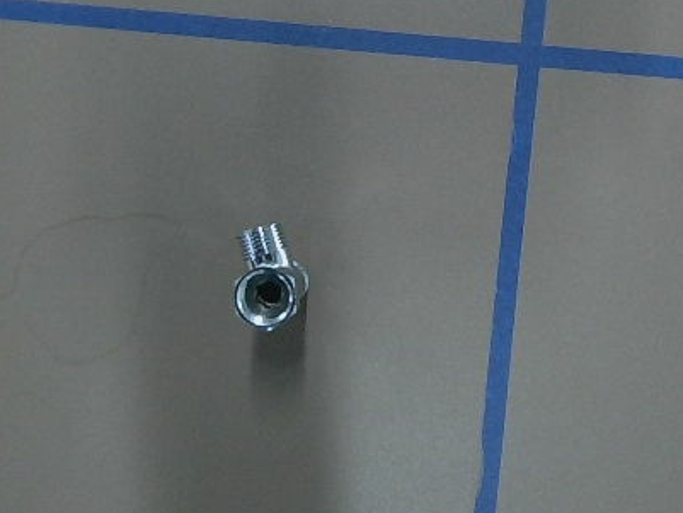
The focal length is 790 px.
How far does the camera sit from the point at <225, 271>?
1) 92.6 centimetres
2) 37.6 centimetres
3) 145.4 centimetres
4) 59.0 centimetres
2
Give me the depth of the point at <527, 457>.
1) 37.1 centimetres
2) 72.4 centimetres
1
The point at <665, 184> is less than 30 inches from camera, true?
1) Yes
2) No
1
